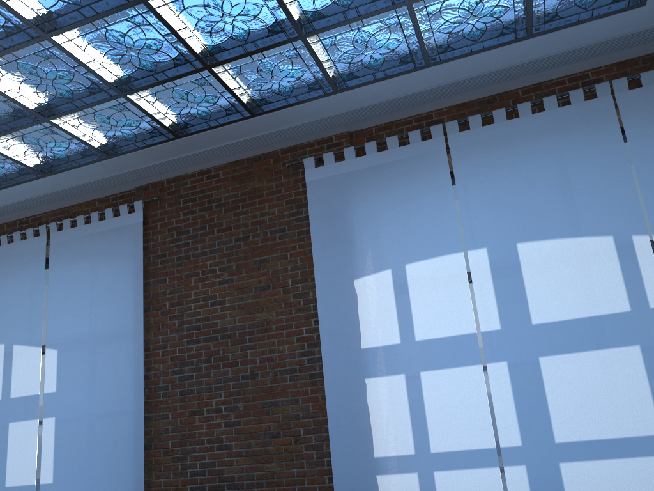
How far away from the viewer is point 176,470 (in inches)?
203

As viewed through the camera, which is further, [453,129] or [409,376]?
[453,129]

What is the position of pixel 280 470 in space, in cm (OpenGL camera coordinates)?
(-40, -173, -483)

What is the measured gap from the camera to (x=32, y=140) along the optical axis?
16.5ft

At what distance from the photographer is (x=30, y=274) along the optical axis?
20.3 feet

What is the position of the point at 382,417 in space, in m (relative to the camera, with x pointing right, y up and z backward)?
(0.45, -1.20, -4.56)

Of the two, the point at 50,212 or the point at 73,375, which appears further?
the point at 50,212

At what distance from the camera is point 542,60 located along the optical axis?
4545mm

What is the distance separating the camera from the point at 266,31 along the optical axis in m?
3.95

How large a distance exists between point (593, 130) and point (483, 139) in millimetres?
843

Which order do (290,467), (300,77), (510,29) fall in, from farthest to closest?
(290,467) → (300,77) → (510,29)

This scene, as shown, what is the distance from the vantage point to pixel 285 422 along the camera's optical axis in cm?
491

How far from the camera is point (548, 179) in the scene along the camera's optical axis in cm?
455

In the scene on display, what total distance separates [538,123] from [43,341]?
19.1ft

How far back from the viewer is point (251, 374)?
16.8ft

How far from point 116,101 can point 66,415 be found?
311 cm

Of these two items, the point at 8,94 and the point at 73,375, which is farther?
the point at 73,375

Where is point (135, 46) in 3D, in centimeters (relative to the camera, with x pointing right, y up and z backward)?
(-135, 155, -398)

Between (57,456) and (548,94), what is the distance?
5.65 metres

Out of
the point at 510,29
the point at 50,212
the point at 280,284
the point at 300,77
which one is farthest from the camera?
the point at 50,212

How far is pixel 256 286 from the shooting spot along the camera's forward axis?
531 cm

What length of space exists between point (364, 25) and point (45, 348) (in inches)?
177

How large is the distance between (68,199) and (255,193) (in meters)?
2.25
